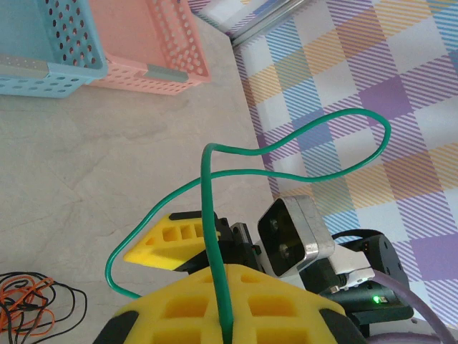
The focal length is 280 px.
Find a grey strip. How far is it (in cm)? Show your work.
Location: (15, 66)
Edge pixels: (22, 76), (24, 58)
Apparent span = √((24 − 22)² + (76 − 58)²) = 18 px
Physical span ≈ 1.5 cm
Depth = focal length × physical span / apparent span = 280 × 1.5 / 18 = 23.3 cm
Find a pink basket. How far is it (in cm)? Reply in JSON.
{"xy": [150, 39], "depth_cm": 50.4}
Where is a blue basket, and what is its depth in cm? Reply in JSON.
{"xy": [51, 50], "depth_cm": 34.2}
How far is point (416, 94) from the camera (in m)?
0.594
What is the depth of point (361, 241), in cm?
23.2
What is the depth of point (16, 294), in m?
0.243
